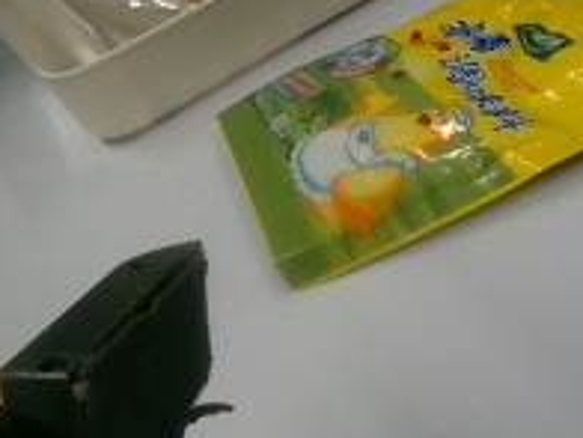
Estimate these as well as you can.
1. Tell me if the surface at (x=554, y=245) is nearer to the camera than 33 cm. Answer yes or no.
Yes.
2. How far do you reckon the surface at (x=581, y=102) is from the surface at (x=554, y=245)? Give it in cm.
6.8 cm.
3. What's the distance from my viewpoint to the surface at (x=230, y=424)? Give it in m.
0.224 m.
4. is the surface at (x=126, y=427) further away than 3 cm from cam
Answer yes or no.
Yes.
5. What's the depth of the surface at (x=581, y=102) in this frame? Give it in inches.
10.0 in.
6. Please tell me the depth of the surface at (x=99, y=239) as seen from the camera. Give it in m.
0.323 m.
